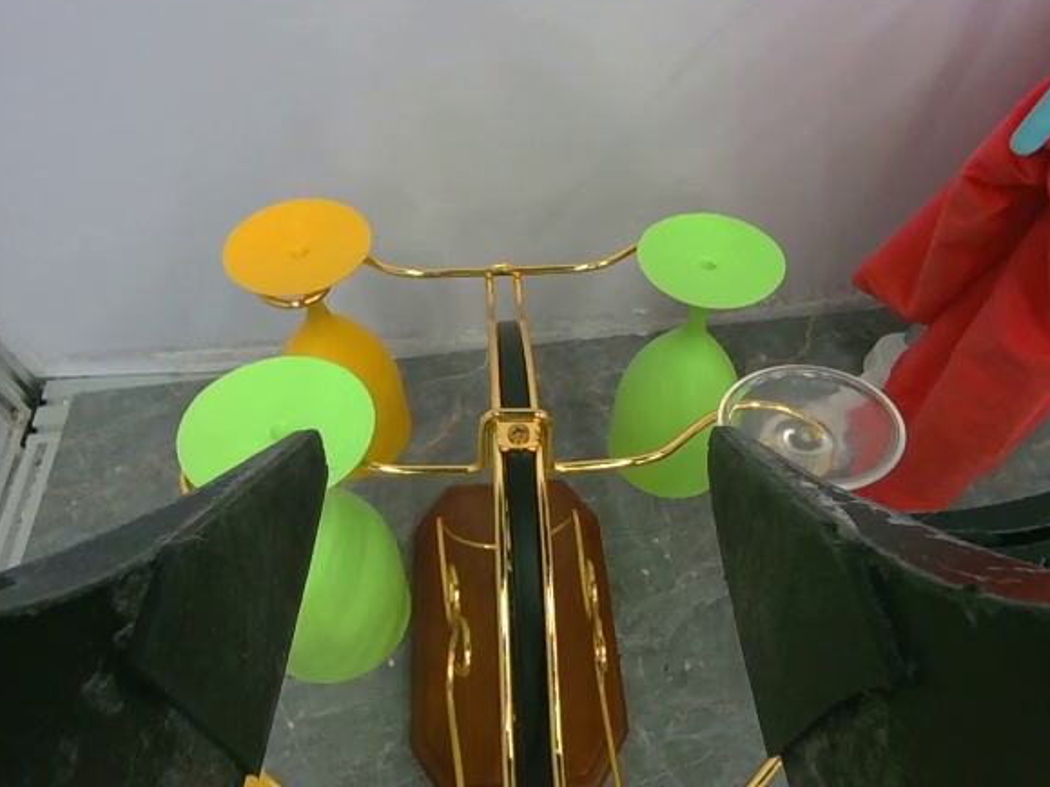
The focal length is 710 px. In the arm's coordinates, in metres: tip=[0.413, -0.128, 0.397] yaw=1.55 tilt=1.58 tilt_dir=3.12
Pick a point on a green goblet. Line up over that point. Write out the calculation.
Green goblet: at (708, 260)
Spot straight below the gripper: (518, 613)
Offset right in the picture ≈ 0.096 m
Offset up in the picture ≈ 0.185 m
Picture right, in the arm's axes = (cos(yaw), sin(yaw)) = (cos(1.55), sin(1.55)) = (0.021, 1.000)
Picture up, in the arm's axes = (-sin(yaw), cos(yaw)) = (-1.000, 0.021)
Move = offset right × picture right + offset up × picture up = 0.096 × (0.021, 1.000) + 0.185 × (-1.000, 0.021) = (-0.183, 0.100) m
Target = tip + move = (0.413, -0.128) + (-0.183, 0.100) = (0.230, -0.028) m
Distance to move = √((-0.183)² + 0.100²) = 0.209 m
Already lined up (within 0.02 m)? 0.209 ≥ 0.02, so no
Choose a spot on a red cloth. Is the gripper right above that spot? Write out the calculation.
Red cloth: at (991, 269)
Spot straight below the gripper: (518, 613)
Offset right in the picture ≈ 0.255 m
Offset up in the picture ≈ 0.195 m
Picture right, in the arm's axes = (cos(yaw), sin(yaw)) = (cos(1.55), sin(1.55)) = (0.021, 1.000)
Picture up, in the arm's axes = (-sin(yaw), cos(yaw)) = (-1.000, 0.021)
Move = offset right × picture right + offset up × picture up = 0.255 × (0.021, 1.000) + 0.195 × (-1.000, 0.021) = (-0.190, 0.259) m
Target = tip + move = (0.413, -0.128) + (-0.190, 0.259) = (0.223, 0.131) m
Distance to move = √((-0.190)² + 0.259²) = 0.321 m
Lined up (within 0.02 m)? 0.321 ≥ 0.02, so no
